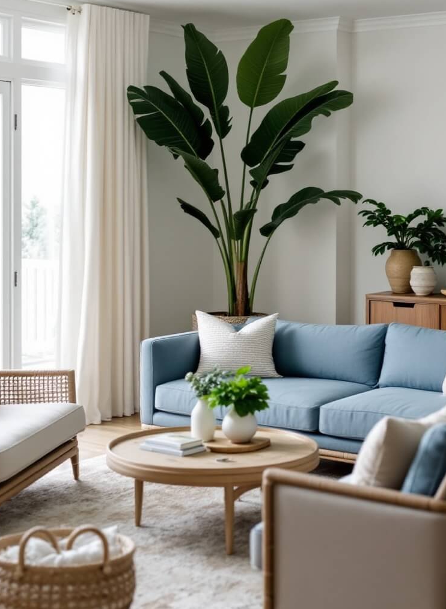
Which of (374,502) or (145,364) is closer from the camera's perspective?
(374,502)

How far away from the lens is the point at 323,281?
7.39m

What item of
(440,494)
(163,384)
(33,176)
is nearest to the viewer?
(440,494)

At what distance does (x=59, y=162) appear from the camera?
6644 mm

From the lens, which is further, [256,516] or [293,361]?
[293,361]

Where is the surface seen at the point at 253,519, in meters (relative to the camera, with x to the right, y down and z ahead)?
(0.14, 0.98, 4.56)

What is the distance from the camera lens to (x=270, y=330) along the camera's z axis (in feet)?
18.7

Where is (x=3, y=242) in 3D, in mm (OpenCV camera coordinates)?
(-1436, -402, 6366)

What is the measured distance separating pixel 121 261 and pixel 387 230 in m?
1.90

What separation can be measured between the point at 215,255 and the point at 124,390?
155 cm

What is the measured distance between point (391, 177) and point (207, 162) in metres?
1.47

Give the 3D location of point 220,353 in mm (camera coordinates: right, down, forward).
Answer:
(-12, 280, 5640)

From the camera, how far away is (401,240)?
23.0 ft

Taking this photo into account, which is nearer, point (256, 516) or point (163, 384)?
point (256, 516)

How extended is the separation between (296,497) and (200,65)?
14.1ft

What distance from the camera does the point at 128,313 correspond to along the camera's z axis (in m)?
6.85

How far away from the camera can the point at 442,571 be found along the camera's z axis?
106 inches

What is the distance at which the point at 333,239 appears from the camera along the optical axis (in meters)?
7.31

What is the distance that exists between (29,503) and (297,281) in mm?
3352

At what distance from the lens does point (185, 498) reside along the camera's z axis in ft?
16.0

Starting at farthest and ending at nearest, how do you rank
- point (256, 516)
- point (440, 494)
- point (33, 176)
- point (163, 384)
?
1. point (33, 176)
2. point (163, 384)
3. point (256, 516)
4. point (440, 494)

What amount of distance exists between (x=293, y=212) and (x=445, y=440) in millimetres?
4229

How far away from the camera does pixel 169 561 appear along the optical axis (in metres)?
3.99
